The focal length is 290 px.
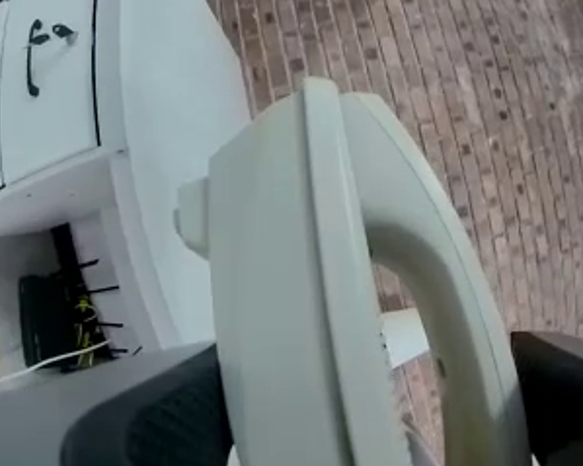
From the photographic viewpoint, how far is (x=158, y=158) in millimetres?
307

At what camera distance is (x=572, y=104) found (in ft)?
2.331

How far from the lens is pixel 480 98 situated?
2.488ft

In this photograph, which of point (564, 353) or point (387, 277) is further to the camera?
point (387, 277)

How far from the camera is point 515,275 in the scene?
0.839 m

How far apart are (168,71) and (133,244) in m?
0.217

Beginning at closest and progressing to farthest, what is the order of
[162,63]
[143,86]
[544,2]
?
[143,86]
[162,63]
[544,2]

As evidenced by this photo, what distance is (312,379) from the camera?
0.062 m

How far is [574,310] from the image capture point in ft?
2.743

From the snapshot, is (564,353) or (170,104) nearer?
(564,353)

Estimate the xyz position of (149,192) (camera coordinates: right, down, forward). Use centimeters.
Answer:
(-13.6, -3.6, 27.9)

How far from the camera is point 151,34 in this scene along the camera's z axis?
0.989 ft

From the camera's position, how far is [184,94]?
0.391 meters

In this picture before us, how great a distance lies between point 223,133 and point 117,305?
26.16 inches

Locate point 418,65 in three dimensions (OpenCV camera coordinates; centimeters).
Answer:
(37.6, -52.6, 76.7)

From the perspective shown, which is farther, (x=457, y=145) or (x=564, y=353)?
(x=457, y=145)

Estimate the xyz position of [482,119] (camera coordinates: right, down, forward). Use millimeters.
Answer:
(605, -364, 770)

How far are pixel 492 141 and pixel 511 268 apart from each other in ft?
1.490

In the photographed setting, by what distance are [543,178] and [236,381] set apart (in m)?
1.146

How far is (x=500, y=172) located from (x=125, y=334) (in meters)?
1.287

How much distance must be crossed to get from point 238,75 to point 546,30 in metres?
1.141

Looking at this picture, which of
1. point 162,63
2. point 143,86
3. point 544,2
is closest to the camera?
point 143,86

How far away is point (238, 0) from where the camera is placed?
791 mm
